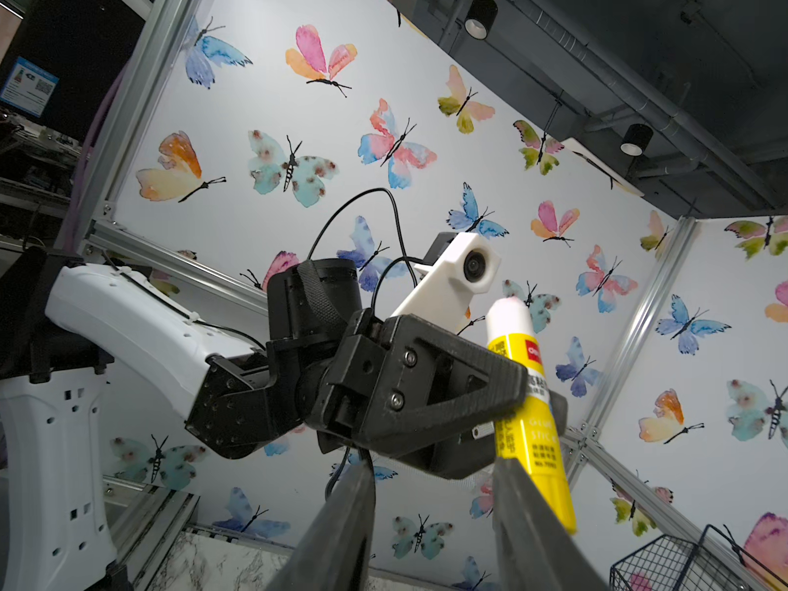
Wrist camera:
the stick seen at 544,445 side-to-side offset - 4 centimeters to the right.
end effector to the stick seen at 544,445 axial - 2 centimeters.
